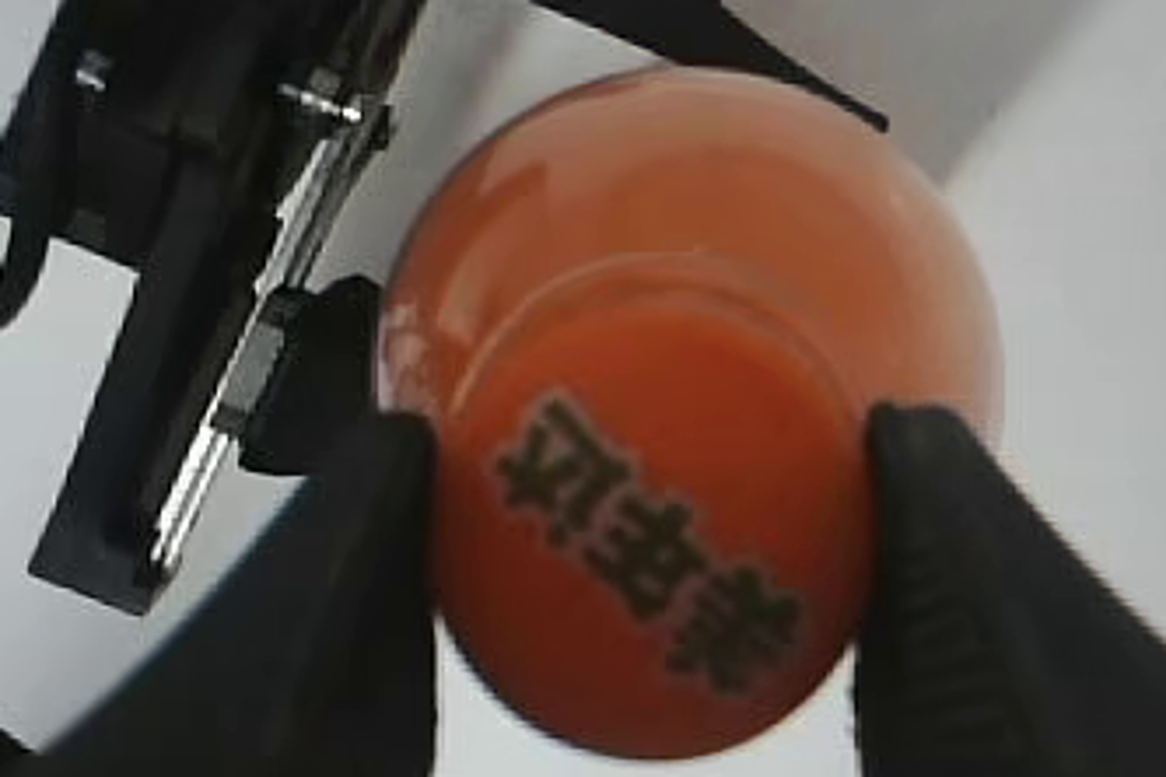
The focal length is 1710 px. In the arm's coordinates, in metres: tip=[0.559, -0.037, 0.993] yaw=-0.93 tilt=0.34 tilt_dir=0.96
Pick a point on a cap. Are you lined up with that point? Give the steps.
Cap: at (656, 519)
Where the gripper would land: (657, 549)
Error right in the image ~ 0.001 m
Error up in the image ~ 0.007 m
Image right, in the arm's axes = (cos(yaw), sin(yaw)) = (cos(-0.93), sin(-0.93)) = (0.598, -0.802)
Image up, in the arm's axes = (-sin(yaw), cos(yaw)) = (0.802, 0.598)
Move = error right * image right + error up * image up = 0.001 * (0.598, -0.802) + 0.007 * (0.802, 0.598) = (0.006, 0.003) m
New position = tip + move = (0.559, -0.037) + (0.006, 0.003) = (0.565, -0.034) m
Length of the move = sqrt(0.006**2 + 0.003**2) = 0.007 m
Lined up (within 0.02 m)? 0.007 < 0.02, so yes
